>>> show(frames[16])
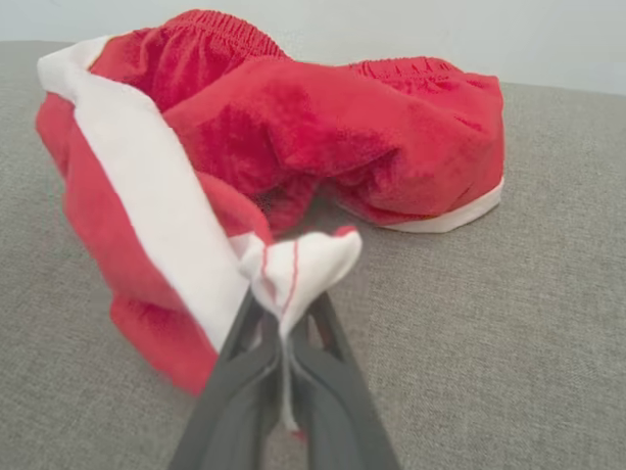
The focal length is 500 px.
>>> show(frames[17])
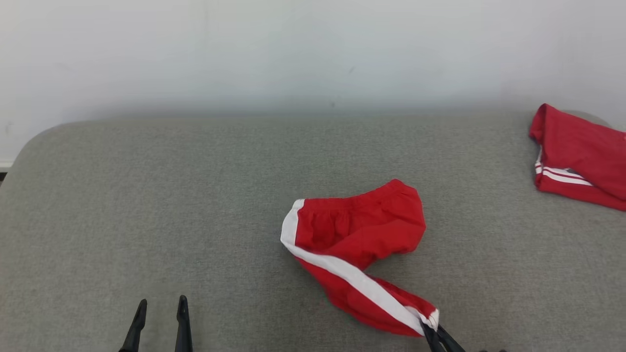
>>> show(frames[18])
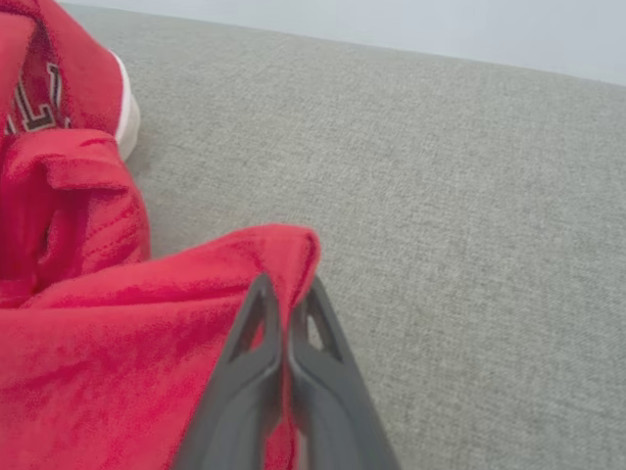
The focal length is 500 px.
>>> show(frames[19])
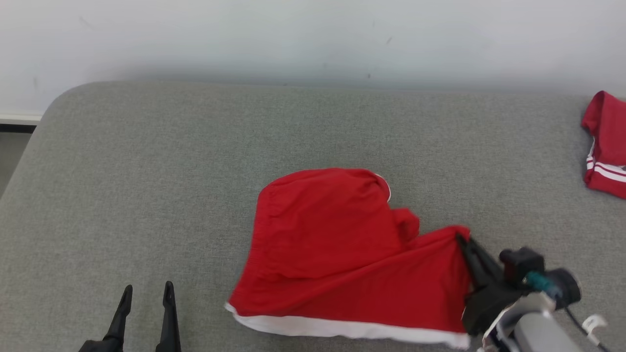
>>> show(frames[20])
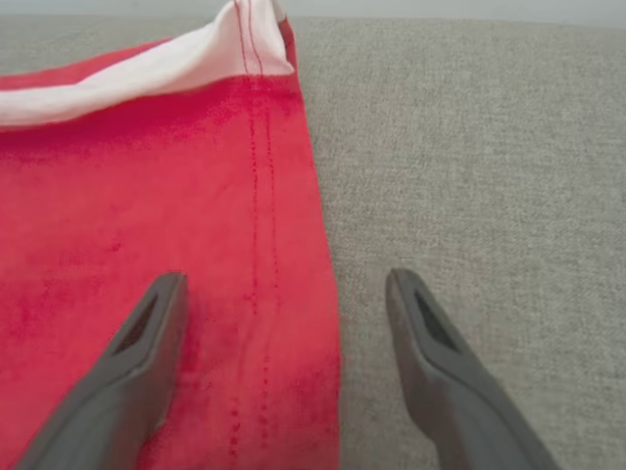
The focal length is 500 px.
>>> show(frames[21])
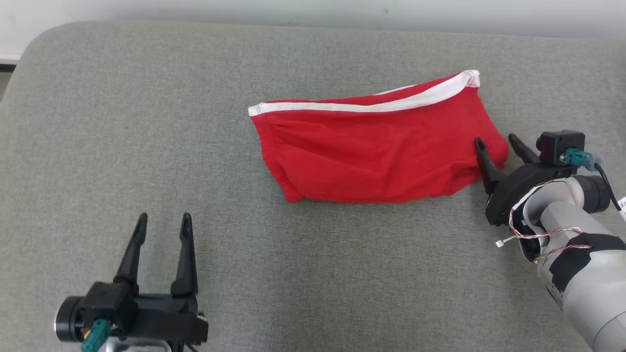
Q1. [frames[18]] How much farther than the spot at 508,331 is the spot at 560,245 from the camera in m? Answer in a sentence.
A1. The range offset of the spot at 560,245 beyond the spot at 508,331 is 0.030 m.

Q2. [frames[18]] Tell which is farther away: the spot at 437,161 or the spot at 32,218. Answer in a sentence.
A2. Out of the spot at 437,161 and the spot at 32,218, the one further from the camera is the spot at 437,161.

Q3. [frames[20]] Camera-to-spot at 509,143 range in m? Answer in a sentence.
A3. The z-distance from the camera to the spot at 509,143 is 0.167 m.

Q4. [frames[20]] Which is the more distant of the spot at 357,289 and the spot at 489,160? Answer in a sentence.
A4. Of the spot at 357,289 and the spot at 489,160, the camera is farther from the spot at 489,160.

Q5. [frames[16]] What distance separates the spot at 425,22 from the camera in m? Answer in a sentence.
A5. Along the camera's viewing axis, the spot at 425,22 is 0.592 m out.

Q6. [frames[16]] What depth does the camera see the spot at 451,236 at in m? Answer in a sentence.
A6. The depth of the spot at 451,236 is 0.232 m.

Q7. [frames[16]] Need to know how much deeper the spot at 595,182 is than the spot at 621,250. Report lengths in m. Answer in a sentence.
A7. The distance from the camera to the spot at 595,182 exceeds that to the spot at 621,250 by 0.047 m.

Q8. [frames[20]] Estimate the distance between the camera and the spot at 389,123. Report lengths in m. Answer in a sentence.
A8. The photo places the spot at 389,123 at a depth of 0.180 m.

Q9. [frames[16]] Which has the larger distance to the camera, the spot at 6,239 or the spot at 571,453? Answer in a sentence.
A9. Checking the spot at 6,239 against the spot at 571,453, the farther from the camera turns out to be the spot at 6,239.

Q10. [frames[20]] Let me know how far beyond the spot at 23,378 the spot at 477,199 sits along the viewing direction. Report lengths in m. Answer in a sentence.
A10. Relative to the camera, the spot at 477,199 is deeper than the spot at 23,378 by 0.027 m.

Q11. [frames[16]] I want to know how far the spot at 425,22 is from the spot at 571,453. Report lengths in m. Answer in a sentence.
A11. Measured point to point, the spot at 425,22 and the spot at 571,453 are 0.540 m apart.

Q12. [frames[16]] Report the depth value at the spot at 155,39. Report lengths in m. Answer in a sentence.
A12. The z-distance from the camera to the spot at 155,39 is 0.246 m.

